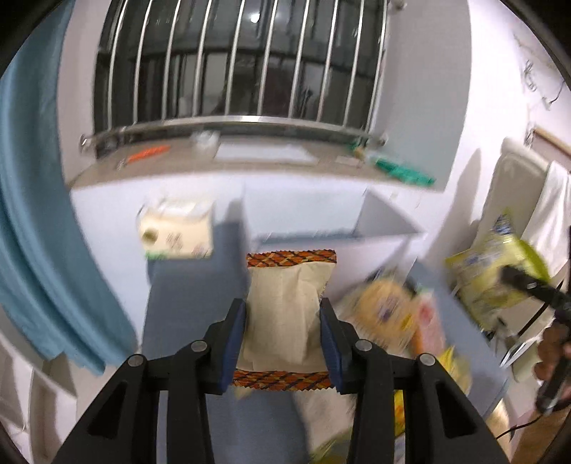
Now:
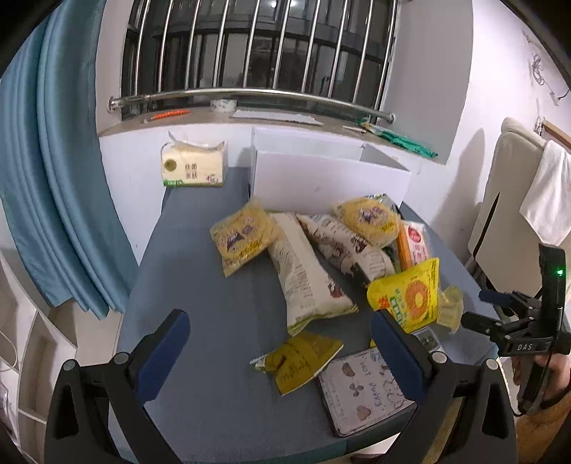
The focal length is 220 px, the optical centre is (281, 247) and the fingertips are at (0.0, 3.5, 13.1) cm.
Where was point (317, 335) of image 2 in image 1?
[343, 458]
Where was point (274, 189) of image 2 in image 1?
[277, 283]
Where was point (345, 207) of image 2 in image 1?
[361, 303]
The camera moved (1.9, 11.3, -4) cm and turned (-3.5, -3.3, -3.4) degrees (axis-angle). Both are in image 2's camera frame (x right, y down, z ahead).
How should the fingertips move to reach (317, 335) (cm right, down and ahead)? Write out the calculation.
Same point in image 1: (343, 458)
Lens distortion: too large to triangulate
Estimated depth ≈ 17.1 cm
Right of the camera ≈ 3.0 cm
Down from the camera ≈ 7.4 cm
From the fingertips = (right, down, depth) - fingertips = (3.0, 7.4, 17.1) - (0.0, 3.5, 13.1) = (3.0, 3.9, 4.0) cm
Between the fingers? no
